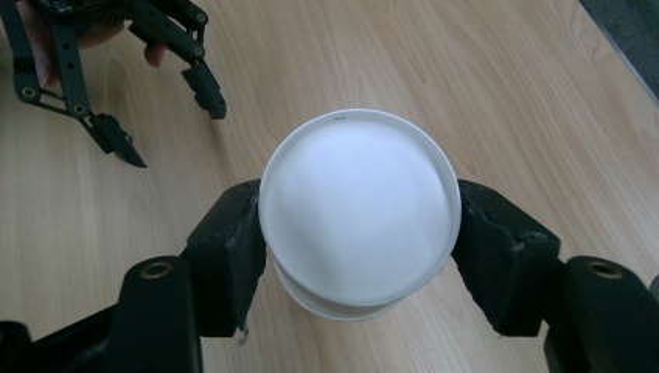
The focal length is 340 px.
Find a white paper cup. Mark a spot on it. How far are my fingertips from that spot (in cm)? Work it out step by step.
Where the fingertips would meet: at (355, 205), depth ~ 11.2 cm
White paper cup: at (359, 198), depth ~ 8.6 cm
Ahead = object depth - fingertip depth = 8.6 - 11.2 = -2.6 cm
Right of the fingertips ~ -0.1 cm
Down from the fingertips ~ -0.3 cm
Total distance = sqrt(ahead**2 + right**2 + down**2) = sqrt((-2.6)**2 + (-0.1)**2 + (-0.3)**2) = 2.6 cm
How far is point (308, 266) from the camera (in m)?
0.08
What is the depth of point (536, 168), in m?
0.29
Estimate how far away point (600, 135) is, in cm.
29.9
